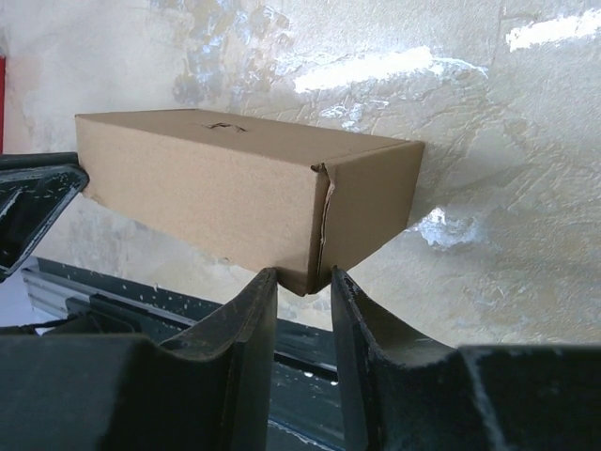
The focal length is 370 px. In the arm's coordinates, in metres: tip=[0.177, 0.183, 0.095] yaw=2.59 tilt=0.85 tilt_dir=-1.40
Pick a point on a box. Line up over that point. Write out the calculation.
Box: at (299, 199)
Spot straight below the gripper: (304, 275)
Offset right in the image ~ 0.006 m
Offset up in the image ~ 0.033 m
Image right, in the arm's axes = (cos(yaw), sin(yaw)) = (cos(2.59), sin(2.59)) = (-0.852, 0.524)
Image up, in the arm's axes = (-sin(yaw), cos(yaw)) = (-0.524, -0.852)
Move = offset right * image right + offset up * image up = 0.006 * (-0.852, 0.524) + 0.033 * (-0.524, -0.852) = (-0.022, -0.025) m
Target = tip + move = (0.177, 0.183) + (-0.022, -0.025) = (0.155, 0.158) m
Distance to move = sqrt((-0.022)**2 + (-0.025)**2) = 0.033 m
Lined up before the move (within 0.02 m)? 0.033 >= 0.02, so no
